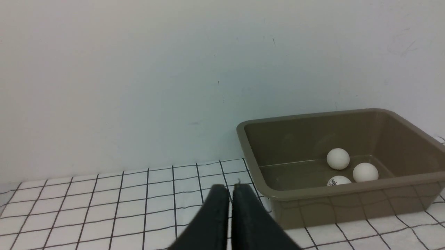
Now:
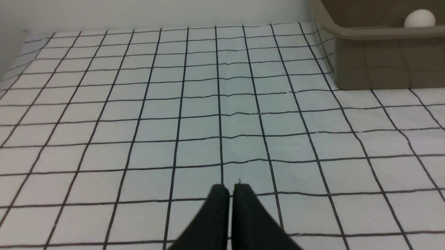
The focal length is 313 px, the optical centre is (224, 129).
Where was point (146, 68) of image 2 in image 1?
[109, 218]
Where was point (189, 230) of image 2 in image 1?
on the gripper
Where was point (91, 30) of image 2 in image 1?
[57, 178]
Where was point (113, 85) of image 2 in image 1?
[78, 240]
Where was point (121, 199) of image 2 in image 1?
out of view
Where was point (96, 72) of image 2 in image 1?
[61, 226]
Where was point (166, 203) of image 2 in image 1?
out of view
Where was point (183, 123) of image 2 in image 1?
out of view
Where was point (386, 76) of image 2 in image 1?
[314, 217]
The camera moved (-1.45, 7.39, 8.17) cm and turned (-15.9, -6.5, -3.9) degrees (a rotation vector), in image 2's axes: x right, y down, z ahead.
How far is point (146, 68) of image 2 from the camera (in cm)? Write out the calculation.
Same point in image 1: (109, 218)
Lens distortion: small
Without the rotation = (109, 218) rotated by (15.9, 6.5, 3.9) degrees = (149, 121)
Disparity in y = 121 - 68 = 53 px
Pixels from centre = 121 - 129 = -8 px
Depth = (focal length × move down - pixels from centre × move ahead) / disparity = (313 × 7.39 - (-8) × 8.17) / 53 = (2313.07 - (-65.36)) / 53 = 2378.43 / 53 = 44.9 cm
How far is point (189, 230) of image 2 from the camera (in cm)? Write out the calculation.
Same point in image 1: it moves with the camera, so can't triangulate
Estimated depth ≈ 8.3 cm
